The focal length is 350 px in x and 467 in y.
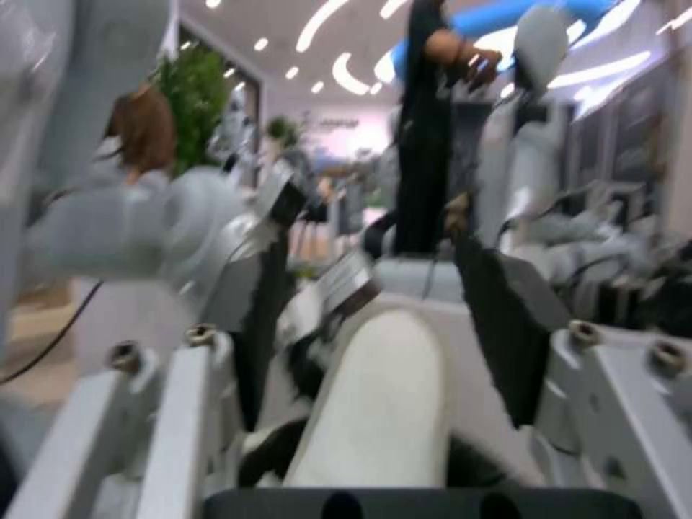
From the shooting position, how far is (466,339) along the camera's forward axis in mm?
606

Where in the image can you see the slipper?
(381, 404)

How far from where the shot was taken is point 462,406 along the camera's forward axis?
61.2cm
